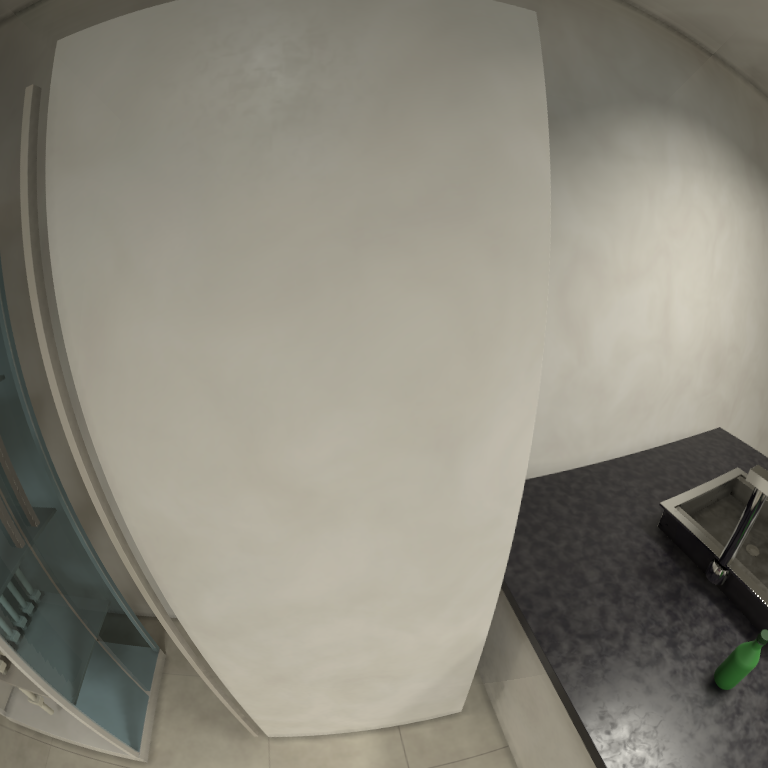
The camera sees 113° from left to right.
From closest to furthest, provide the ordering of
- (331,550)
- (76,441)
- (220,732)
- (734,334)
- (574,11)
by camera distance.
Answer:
(76,441), (331,550), (574,11), (220,732), (734,334)

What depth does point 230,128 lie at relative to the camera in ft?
1.564

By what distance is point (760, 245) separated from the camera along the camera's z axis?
161.4cm

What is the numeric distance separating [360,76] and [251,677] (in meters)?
1.566

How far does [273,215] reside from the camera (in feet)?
1.777

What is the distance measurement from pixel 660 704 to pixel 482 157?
1.342m

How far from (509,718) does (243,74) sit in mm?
2157

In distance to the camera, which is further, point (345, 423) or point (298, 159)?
point (345, 423)

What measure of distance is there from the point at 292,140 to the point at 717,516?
6.321ft

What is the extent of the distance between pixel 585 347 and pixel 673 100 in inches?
57.28

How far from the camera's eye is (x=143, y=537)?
2.310ft

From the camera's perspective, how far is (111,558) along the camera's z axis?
1.574 meters

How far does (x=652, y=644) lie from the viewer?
0.768 m

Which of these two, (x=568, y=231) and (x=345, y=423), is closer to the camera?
(x=345, y=423)

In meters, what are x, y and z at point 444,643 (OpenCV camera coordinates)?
(0.190, 0.816, 1.027)

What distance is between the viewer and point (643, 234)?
4.763 feet

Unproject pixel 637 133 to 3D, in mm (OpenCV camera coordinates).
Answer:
(1172, -1159, 1266)

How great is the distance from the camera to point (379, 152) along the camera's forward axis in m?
0.533

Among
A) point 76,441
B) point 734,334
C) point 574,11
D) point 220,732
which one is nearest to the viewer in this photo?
point 76,441

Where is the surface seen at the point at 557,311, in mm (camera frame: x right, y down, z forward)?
(732, -306, 1512)

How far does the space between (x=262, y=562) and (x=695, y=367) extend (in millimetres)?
2425

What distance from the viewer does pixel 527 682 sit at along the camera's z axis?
3.421ft

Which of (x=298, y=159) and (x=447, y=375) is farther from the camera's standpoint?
(x=447, y=375)
